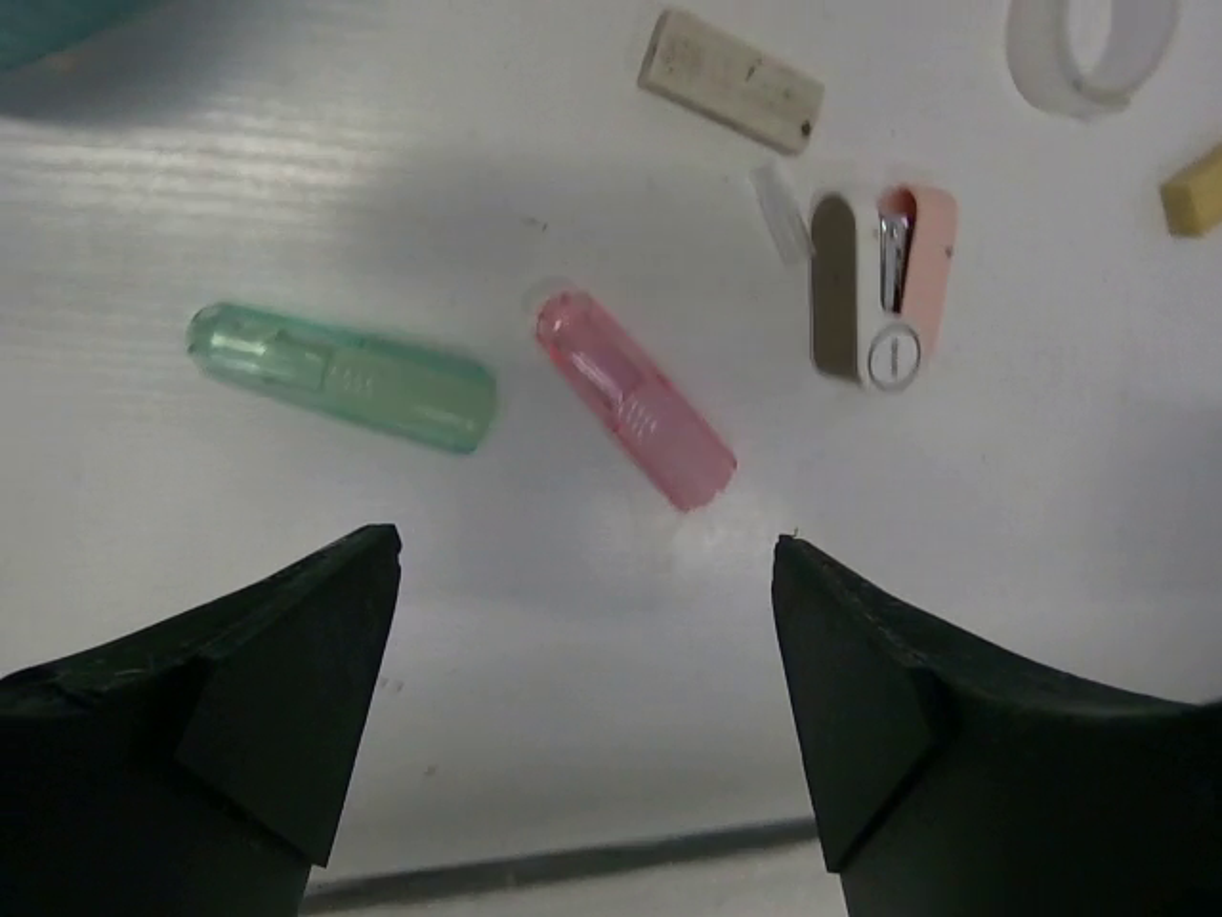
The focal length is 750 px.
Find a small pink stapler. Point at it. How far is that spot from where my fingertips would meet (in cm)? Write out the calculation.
Where the fingertips would meet: pixel (580, 549), depth ≈ 14.9 cm
Small pink stapler: pixel (886, 287), depth ≈ 23.6 cm
Forward = object depth - fingertip depth = 23.6 - 14.9 = 8.7 cm
Right of the fingertips ≈ 9.3 cm
Down from the fingertips ≈ -7.3 cm
Straight-line distance = √(forward² + right² + down²) = √(8.7² + 9.3² + (-7.3)²) = 14.7 cm
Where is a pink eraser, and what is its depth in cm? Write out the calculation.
Pixel: (634, 400)
Opposite edges: (547, 300), (716, 494)
Apparent size = √((716 - 547)² + (494 - 300)²) = 257 px
True size ≈ 8.6 cm
Depth = focal length × true size / apparent size = 750 × 8.6 / 257 = 25.1 cm
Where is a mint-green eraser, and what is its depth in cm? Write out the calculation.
Pixel: (344, 375)
Opposite edges: (191, 322), (494, 414)
Apparent size = √((494 - 191)² + (414 - 322)²) = 317 px
True size ≈ 8.6 cm
Depth = focal length × true size / apparent size = 750 × 8.6 / 317 = 20.3 cm
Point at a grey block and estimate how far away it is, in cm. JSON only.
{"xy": [728, 83], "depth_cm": 21.5}
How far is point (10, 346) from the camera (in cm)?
19.7
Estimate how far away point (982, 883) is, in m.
0.07
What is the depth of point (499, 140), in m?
0.21
